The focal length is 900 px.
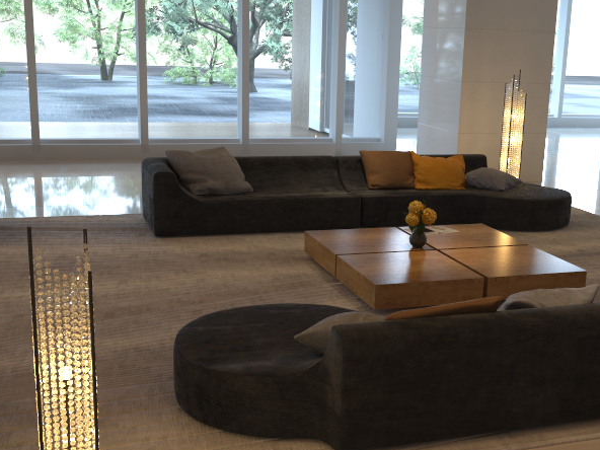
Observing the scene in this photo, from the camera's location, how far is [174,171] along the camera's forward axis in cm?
839

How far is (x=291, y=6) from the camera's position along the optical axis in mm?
12774

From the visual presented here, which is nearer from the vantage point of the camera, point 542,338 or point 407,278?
point 542,338

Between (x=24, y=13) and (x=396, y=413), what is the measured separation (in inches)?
368

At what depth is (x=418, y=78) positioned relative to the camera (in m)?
17.7

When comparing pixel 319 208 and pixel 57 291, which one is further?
pixel 319 208

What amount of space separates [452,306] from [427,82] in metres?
8.17

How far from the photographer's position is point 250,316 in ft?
15.6

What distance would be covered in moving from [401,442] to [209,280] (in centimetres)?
293

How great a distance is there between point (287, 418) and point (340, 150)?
9.43 metres

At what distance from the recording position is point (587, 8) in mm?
18366

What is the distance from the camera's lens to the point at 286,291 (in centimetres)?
633

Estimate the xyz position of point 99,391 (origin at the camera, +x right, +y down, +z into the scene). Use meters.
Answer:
(-1.00, 0.83, 4.55)

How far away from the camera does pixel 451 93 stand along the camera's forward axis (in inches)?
438

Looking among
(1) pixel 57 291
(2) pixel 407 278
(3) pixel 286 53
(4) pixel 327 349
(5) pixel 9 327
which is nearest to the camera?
(1) pixel 57 291

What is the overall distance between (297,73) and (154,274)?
685 centimetres

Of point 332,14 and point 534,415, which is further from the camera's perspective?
point 332,14

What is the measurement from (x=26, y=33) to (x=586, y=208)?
7.20 meters

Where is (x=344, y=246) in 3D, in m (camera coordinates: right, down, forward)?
(0.33, 0.16, 6.75)

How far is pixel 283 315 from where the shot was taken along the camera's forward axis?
476 cm

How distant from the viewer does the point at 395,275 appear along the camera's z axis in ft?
19.7

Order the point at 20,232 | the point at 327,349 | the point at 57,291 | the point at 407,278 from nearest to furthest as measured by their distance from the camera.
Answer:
the point at 57,291 < the point at 327,349 < the point at 407,278 < the point at 20,232

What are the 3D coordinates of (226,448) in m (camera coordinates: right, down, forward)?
(-0.32, 0.98, 3.95)
